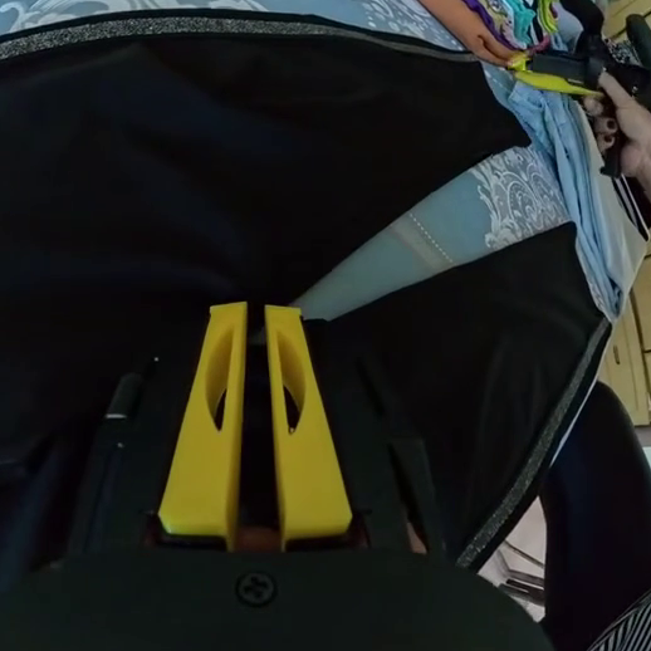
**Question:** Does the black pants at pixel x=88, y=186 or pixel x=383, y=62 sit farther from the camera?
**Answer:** Pixel x=383, y=62, I'd say.

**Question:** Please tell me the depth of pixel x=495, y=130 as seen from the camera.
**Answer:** Close to 38.1 centimetres.

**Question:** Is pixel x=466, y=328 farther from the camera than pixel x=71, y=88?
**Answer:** yes

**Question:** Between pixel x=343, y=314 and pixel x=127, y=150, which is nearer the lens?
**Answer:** Pixel x=127, y=150 is the nearer one.

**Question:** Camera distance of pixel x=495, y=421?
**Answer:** Depth: 25.7 centimetres.

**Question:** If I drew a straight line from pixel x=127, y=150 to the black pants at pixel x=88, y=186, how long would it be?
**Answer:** My estimate is 3.1 centimetres.

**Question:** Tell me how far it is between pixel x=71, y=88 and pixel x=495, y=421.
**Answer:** roughly 36.6 centimetres

